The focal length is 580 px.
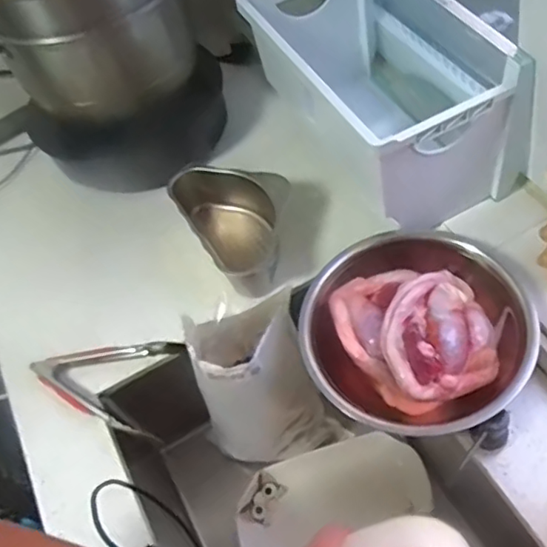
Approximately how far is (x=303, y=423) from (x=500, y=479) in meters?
0.277

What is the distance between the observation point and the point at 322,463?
0.851m

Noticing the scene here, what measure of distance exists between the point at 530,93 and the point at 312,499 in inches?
24.31

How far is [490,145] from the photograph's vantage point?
2.238 feet

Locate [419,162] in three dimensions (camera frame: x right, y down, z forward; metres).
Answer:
(0.168, -0.128, 0.647)

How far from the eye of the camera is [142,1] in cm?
87.6

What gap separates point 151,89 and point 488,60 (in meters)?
0.628

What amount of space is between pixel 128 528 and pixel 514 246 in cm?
57.3

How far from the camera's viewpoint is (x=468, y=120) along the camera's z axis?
24.72 inches

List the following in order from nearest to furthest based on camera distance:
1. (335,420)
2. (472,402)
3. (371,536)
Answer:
(371,536) < (472,402) < (335,420)

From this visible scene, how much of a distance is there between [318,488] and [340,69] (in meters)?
0.650

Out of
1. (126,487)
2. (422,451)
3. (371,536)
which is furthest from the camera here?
(422,451)

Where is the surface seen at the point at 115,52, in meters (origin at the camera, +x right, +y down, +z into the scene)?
(-0.245, -0.349, 0.954)

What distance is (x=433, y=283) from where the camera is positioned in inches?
26.45

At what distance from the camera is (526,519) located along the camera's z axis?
22.93 inches

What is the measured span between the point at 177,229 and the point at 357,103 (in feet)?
1.205

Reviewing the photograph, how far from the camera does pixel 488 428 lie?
58.8 centimetres

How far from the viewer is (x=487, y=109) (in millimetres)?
628

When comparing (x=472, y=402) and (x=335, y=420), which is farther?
(x=335, y=420)

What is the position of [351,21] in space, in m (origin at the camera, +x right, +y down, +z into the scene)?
(0.122, -0.387, 0.879)

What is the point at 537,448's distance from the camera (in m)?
0.613

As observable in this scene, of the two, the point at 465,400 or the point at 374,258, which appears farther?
the point at 374,258
